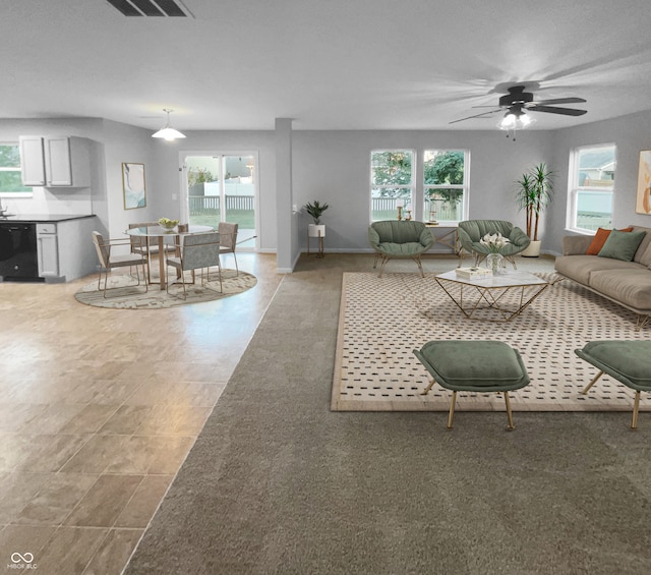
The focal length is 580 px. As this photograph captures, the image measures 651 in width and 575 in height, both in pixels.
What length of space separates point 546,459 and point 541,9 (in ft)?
7.85

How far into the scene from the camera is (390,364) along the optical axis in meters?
4.53

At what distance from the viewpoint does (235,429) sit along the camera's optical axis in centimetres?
341

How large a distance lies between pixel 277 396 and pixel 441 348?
1.14m

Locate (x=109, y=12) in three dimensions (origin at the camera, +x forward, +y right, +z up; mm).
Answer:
(3203, -1189, 1511)

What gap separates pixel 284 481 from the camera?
2828 mm

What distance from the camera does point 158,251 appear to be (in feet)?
26.6

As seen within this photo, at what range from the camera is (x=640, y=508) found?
2596 millimetres

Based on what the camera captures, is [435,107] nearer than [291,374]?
No

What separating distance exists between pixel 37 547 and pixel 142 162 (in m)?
8.96

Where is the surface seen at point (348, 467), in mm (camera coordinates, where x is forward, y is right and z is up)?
(2969, 117, -918)

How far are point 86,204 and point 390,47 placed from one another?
662 centimetres

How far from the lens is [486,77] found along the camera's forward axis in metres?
5.08

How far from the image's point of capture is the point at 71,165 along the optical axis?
28.2ft

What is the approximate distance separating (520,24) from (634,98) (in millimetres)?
3836

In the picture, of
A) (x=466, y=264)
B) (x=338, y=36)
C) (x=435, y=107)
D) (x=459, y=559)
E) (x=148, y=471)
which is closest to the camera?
(x=459, y=559)

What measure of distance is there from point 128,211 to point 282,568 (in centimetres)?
861

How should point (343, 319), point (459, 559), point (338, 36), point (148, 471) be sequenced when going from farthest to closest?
point (343, 319) > point (338, 36) > point (148, 471) > point (459, 559)

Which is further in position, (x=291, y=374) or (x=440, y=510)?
(x=291, y=374)

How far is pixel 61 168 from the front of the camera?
8602mm

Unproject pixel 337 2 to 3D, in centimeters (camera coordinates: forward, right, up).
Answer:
(302, 6, 147)

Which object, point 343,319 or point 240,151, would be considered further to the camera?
point 240,151

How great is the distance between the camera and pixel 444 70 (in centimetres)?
480
